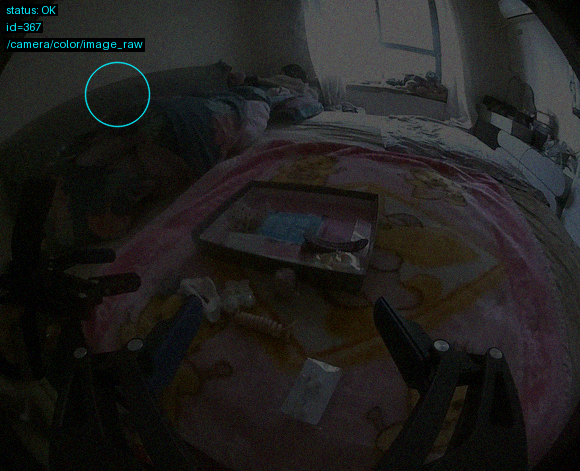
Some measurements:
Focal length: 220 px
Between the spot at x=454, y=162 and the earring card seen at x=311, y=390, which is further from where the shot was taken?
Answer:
spot at x=454, y=162
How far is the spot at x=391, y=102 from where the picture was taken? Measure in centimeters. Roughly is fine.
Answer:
216
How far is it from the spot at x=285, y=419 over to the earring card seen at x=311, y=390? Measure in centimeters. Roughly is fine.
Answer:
4
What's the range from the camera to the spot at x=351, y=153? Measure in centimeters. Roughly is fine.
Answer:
71
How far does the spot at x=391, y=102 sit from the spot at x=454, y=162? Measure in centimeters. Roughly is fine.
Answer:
216
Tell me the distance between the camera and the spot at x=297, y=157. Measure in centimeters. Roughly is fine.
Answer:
73
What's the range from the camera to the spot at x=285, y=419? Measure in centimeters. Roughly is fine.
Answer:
17
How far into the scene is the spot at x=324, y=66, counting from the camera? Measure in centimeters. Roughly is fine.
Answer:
208
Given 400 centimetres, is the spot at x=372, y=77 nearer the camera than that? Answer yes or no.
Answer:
yes
